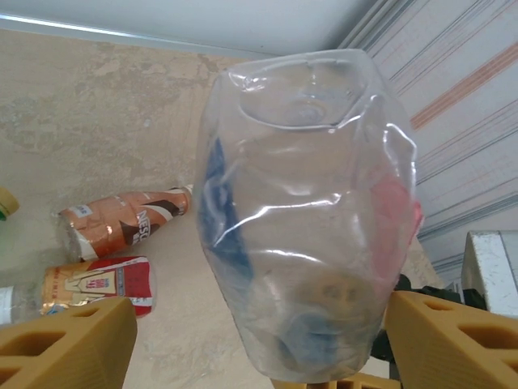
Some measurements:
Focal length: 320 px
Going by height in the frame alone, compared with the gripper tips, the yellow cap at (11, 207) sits higher.
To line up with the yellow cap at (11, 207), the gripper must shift left.
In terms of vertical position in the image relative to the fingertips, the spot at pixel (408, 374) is further down.
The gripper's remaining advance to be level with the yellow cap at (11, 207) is 0.190 metres.
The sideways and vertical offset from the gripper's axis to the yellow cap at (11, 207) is 0.235 metres to the left and 0.071 metres down.
